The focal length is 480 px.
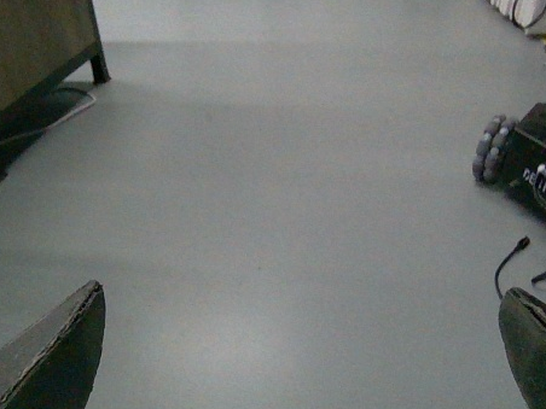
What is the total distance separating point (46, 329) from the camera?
0.080m

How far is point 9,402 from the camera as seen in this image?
0.220ft

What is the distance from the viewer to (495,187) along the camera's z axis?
1.116m

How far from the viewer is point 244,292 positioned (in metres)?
0.837

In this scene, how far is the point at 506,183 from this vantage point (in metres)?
0.986

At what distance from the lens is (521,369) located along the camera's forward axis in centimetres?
9.4

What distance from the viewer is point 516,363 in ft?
0.315
